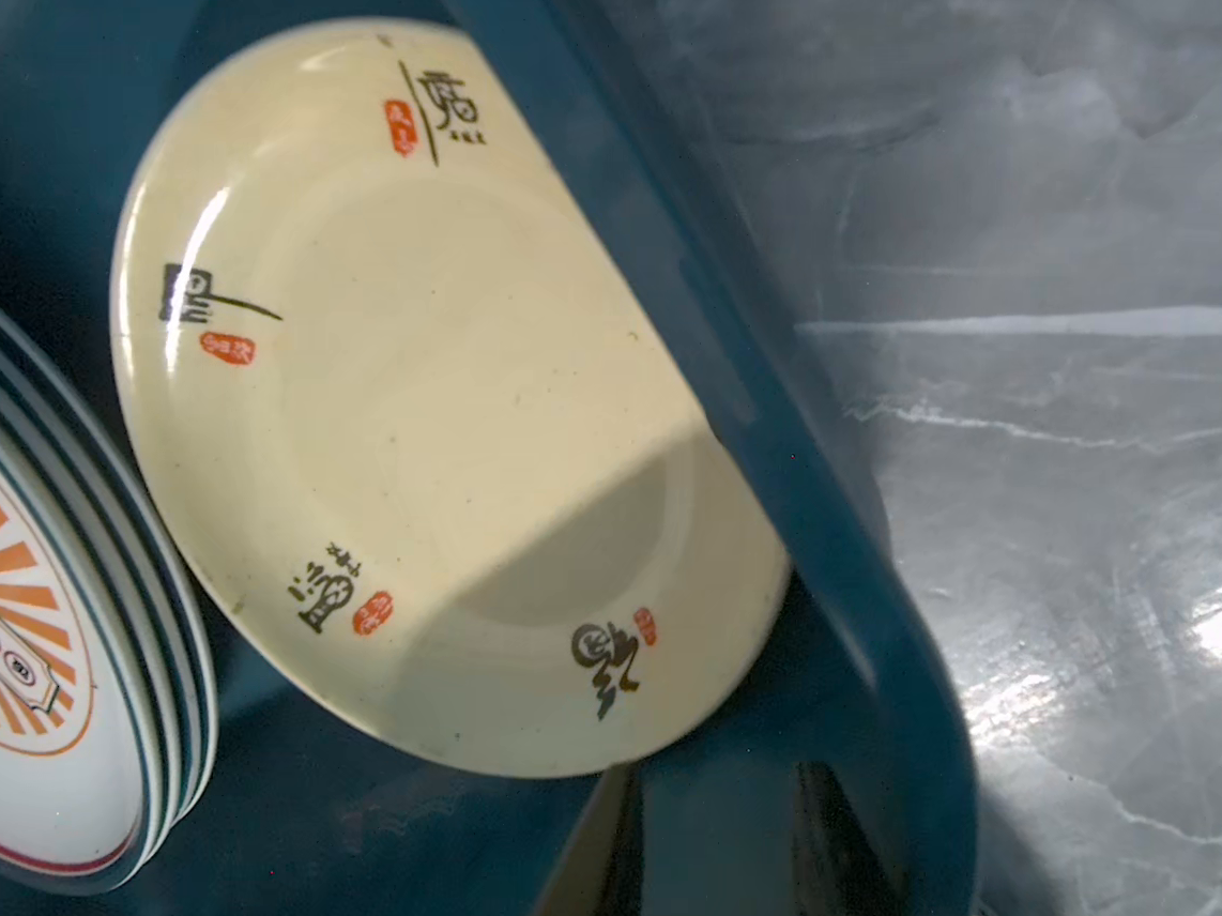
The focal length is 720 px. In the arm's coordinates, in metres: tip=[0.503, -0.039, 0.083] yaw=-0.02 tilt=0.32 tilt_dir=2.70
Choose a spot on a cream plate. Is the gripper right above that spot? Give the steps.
Cream plate: pixel (457, 501)
Going straight down, the gripper lands at: (781, 584)
Offset right in the image ≈ -0.076 m
Offset up in the image ≈ 0.002 m
Image right, in the arm's axes = (cos(yaw), sin(yaw)) = (cos(-0.02), sin(-0.02)) = (1.000, -0.020)
Image up, in the arm's axes = (-sin(yaw), cos(yaw)) = (0.020, 1.000)
Move = offset right × image right + offset up × image up = -0.076 × (1.000, -0.020) + 0.002 × (0.020, 1.000) = (-0.076, 0.004) m
New position = tip + move = (0.503, -0.039) + (-0.076, 0.004) = (0.427, -0.035) m
Length of the move = √((-0.076)² + 0.004²) = 0.076 m
Lined up (within 0.02 m)? 0.076 ≥ 0.02, so no
